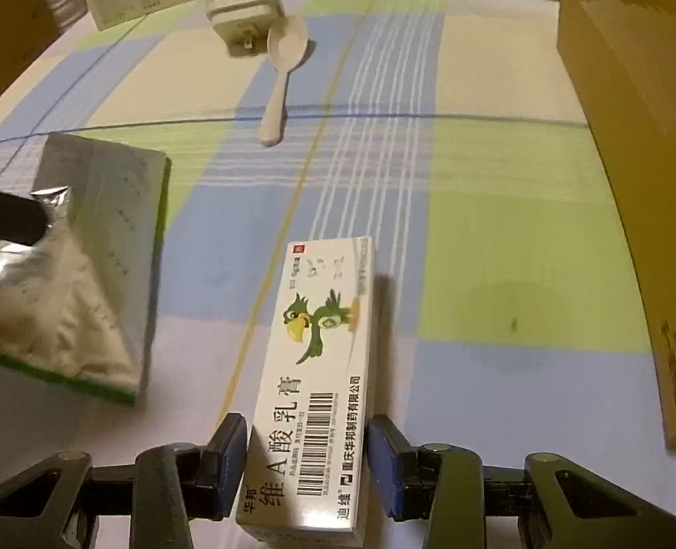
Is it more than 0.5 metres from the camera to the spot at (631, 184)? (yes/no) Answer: no
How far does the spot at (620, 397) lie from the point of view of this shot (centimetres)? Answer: 17.7 centimetres
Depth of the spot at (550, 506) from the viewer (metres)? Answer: 0.067 metres
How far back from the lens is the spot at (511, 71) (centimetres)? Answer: 33.5 centimetres
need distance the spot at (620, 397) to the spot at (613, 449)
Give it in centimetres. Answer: 2.4 centimetres
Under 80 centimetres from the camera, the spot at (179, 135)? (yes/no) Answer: yes
